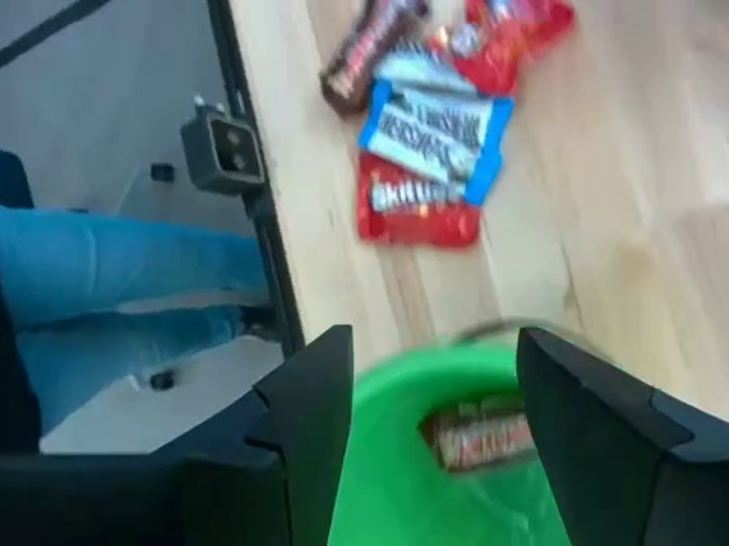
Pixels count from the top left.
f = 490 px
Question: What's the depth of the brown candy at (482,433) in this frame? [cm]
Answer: 26 centimetres from the camera.

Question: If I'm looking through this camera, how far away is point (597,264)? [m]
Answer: Roughly 0.27 metres.

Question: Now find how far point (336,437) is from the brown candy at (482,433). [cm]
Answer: That's roughly 19 centimetres.

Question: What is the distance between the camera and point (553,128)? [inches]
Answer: 11 inches from the camera.

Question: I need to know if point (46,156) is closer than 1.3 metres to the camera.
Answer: No

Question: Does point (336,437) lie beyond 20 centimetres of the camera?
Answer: No

